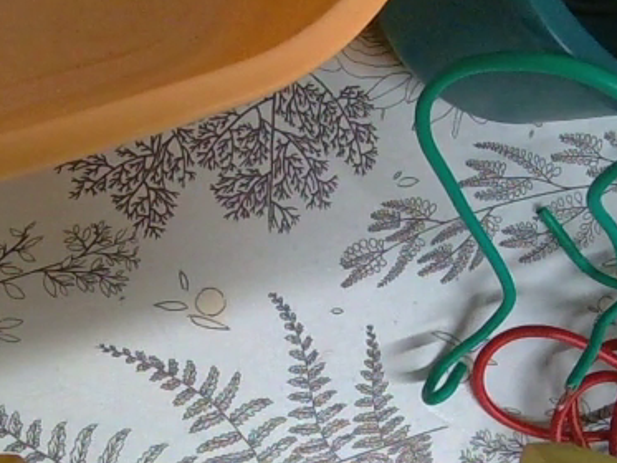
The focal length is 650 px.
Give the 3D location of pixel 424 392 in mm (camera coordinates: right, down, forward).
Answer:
(31, 44, 176)

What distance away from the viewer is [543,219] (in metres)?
0.189

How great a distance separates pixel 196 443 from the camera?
156mm

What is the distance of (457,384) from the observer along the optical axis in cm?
17.8

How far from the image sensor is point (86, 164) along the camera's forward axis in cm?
14.7

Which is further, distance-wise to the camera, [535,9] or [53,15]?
[53,15]

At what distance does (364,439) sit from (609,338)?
8.2cm

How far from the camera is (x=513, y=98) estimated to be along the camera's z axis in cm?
14.0

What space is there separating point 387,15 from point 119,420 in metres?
0.114

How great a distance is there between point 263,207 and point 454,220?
5.4 centimetres

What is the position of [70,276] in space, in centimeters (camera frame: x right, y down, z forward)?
(-5.5, 1.1, 14.6)

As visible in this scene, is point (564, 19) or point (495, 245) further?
point (495, 245)

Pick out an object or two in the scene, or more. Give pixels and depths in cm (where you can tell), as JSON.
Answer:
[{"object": "teal bin", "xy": [520, 32], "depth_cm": 11.2}, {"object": "green cable", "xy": [457, 189]}]

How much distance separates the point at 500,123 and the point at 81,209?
11.5 centimetres

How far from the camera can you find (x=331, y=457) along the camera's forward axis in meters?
0.168

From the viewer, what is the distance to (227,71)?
92 millimetres

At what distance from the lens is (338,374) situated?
16.8cm

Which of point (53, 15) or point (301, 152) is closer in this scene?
point (53, 15)
